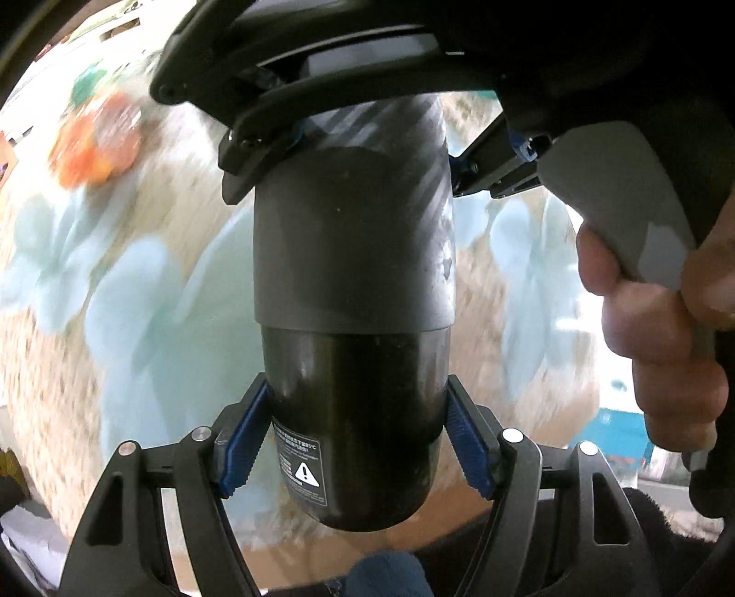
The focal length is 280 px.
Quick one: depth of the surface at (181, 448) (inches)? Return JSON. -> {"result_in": 2.4}
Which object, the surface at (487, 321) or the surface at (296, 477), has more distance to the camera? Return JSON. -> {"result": "surface at (487, 321)"}
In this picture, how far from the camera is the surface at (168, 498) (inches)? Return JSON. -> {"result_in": 4.6}
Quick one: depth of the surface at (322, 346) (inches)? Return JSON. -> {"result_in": 3.0}
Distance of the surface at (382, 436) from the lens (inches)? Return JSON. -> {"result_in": 3.2}
